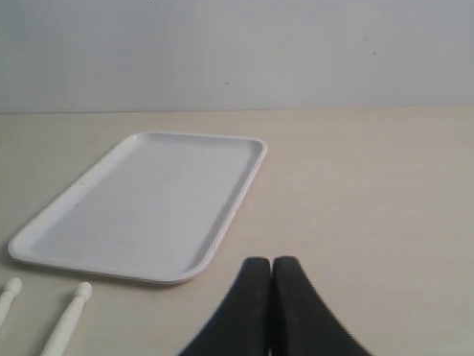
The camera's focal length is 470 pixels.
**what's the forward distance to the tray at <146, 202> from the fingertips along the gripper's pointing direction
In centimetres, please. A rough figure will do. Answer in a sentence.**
Projected onto the approach axis, the distance from the fingertips to the tray at <146, 202> comes to 35 cm.

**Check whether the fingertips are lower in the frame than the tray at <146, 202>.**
Yes.

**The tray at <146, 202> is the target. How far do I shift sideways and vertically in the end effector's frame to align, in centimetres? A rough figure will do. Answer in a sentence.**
The alignment correction needed for the tray at <146, 202> in the end effector's frame is 12 cm left and 14 cm down.

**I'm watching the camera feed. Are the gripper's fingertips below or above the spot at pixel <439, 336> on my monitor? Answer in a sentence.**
The gripper's fingertips appear above the spot at pixel <439, 336> in the camera image.

